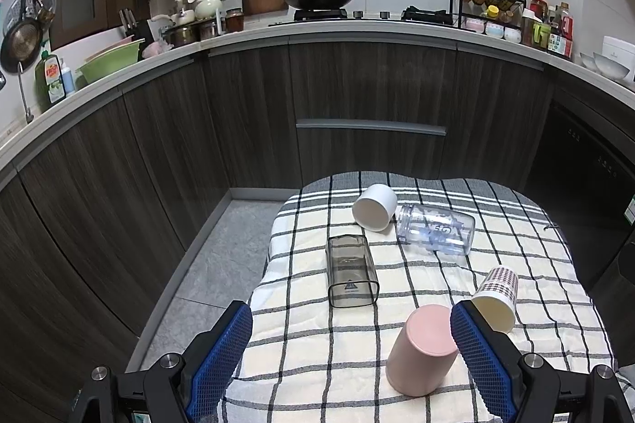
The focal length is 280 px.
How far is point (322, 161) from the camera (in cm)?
116.3
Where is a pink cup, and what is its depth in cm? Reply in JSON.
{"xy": [423, 350], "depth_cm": 22.4}
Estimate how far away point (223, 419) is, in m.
0.245
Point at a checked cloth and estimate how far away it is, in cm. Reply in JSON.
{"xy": [336, 411], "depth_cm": 27.0}
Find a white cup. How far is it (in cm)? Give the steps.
Position in the image: (375, 207)
Endpoints: (365, 228), (384, 184)
Span in pixels = √((384 - 365)² + (228 - 184)²) = 48 px
True span ≈ 8.4 cm
Distance = focal length · true span / span in pixels = 280 · 8.4 / 48 = 49.0 cm
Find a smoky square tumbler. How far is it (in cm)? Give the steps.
Position in the image: (350, 271)
Endpoints: (326, 272), (375, 270)
Span in pixels = √((375 - 326)² + (272 - 270)²) = 49 px
True span ≈ 7.4 cm
Distance = focal length · true span / span in pixels = 280 · 7.4 / 49 = 42.3 cm
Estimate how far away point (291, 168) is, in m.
1.204
